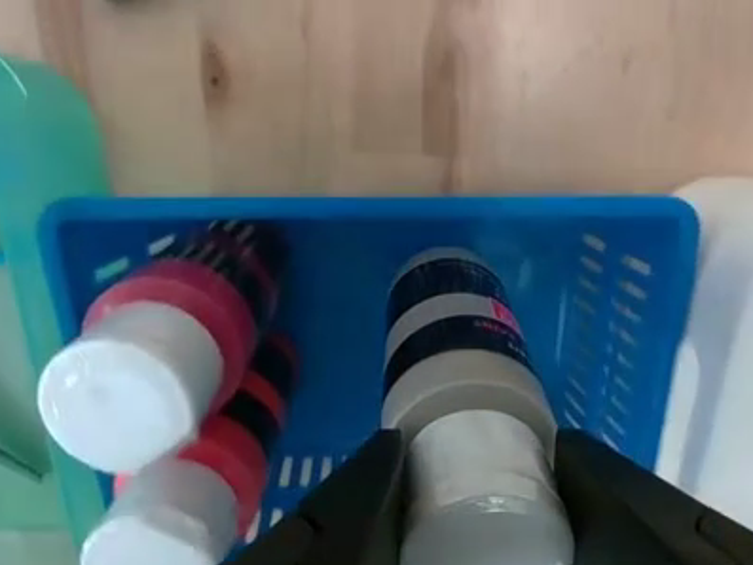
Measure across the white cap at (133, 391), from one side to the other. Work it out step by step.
True size ≈ 2.6 cm
Edge pixels: (91, 327), (173, 450)
Apparent size = √((173 − 91)² + (450 − 327)²) = 148 px
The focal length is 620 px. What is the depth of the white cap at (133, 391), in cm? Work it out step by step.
Depth = focal length × true size / apparent size = 620 × 2.6 / 148 = 10.9 cm
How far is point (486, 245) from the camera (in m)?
0.199
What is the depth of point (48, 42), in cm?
17.0
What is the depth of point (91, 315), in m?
0.119
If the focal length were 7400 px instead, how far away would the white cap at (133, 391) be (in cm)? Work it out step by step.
Depth = focal length × true size / apparent size = 7400 × 2.6 / 148 = 130.0 cm
